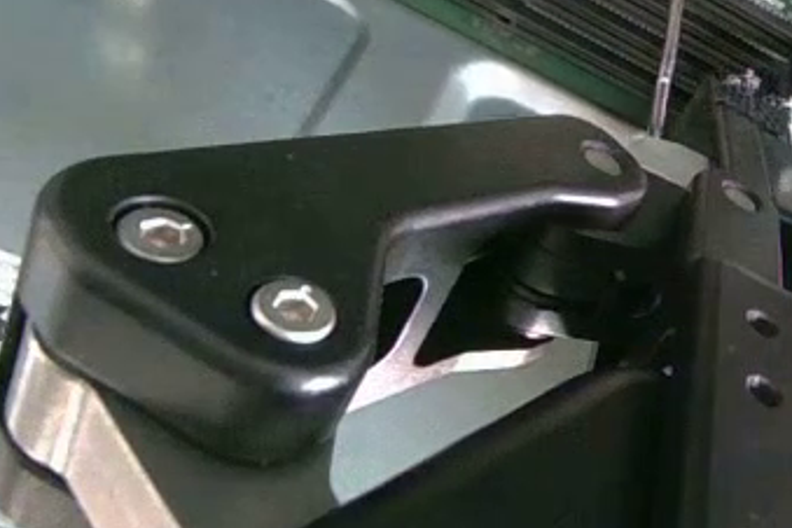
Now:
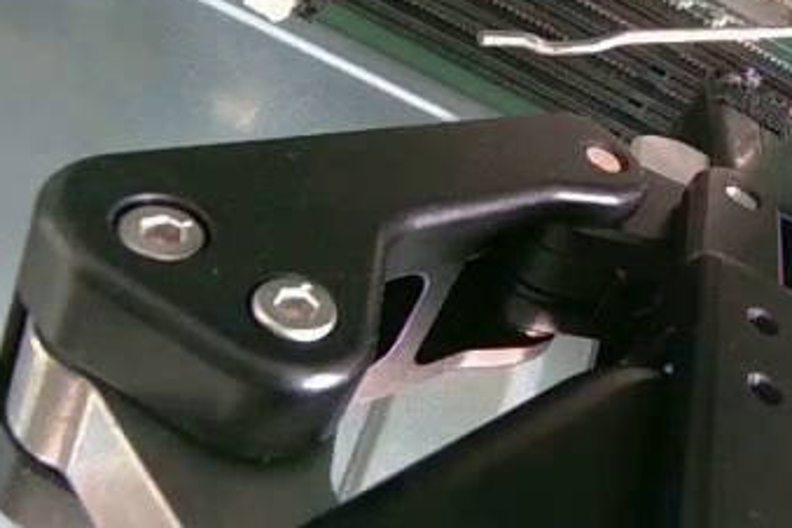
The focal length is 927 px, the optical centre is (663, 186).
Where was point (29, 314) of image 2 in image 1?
on the gripper
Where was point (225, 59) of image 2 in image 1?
out of view
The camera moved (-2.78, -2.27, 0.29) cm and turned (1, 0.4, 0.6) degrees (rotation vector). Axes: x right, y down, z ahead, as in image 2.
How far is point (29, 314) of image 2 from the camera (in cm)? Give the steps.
Same point in image 1: it moves with the camera, so can't triangulate
Estimated depth ~ 7.2 cm
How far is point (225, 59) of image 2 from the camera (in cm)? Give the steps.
Same point in image 1: out of view, so can't triangulate
Estimated depth ~ 19.0 cm
